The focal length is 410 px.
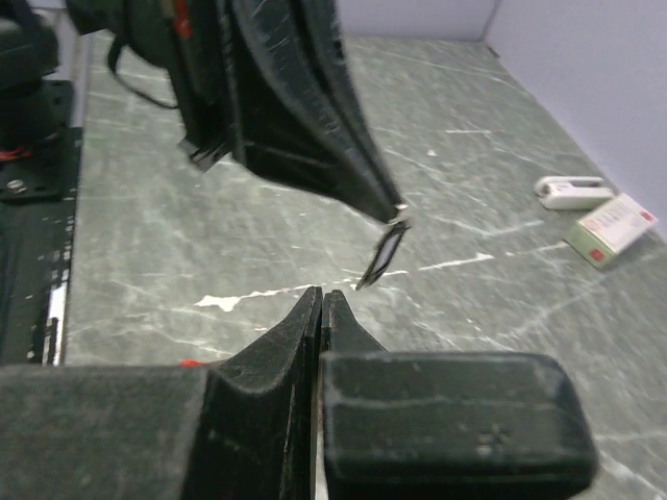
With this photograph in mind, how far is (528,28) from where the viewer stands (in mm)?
755

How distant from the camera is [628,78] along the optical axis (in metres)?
0.598

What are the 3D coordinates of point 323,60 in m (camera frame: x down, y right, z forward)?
(-0.076, -0.007, 0.166)

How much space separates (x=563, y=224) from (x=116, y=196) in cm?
53.9

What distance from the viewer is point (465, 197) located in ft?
1.739

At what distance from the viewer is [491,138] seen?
0.626 metres

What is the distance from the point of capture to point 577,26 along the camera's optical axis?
0.661 m

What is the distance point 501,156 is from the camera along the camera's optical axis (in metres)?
0.601

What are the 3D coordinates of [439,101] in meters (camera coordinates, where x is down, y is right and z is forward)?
(-0.236, 0.159, 0.662)

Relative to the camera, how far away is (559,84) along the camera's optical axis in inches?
27.97

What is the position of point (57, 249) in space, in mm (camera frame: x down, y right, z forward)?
(2, -262, 375)

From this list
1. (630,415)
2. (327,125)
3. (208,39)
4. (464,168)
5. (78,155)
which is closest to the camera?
(208,39)

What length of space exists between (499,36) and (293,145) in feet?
2.668

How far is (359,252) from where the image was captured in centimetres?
44.2

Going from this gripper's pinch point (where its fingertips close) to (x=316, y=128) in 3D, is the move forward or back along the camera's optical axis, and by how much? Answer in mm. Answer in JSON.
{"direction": "forward", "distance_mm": 20}

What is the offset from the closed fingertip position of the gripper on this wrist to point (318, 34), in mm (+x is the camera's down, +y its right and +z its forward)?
(-101, -6, 11)

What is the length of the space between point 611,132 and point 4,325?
797mm

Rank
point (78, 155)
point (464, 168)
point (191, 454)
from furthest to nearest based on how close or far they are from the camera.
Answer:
point (464, 168) > point (78, 155) > point (191, 454)

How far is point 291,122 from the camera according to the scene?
7.23 inches

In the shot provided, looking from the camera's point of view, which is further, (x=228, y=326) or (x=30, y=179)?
(x=30, y=179)

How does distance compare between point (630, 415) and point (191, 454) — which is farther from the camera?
point (630, 415)

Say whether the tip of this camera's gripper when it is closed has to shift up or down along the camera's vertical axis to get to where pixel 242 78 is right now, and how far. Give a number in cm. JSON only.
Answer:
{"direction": "up", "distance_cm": 8.4}

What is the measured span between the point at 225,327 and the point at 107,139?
0.283m

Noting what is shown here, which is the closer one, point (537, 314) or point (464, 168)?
point (537, 314)

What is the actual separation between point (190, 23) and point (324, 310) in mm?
107

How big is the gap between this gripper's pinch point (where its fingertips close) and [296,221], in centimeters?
30.8

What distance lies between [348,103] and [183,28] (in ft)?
0.231
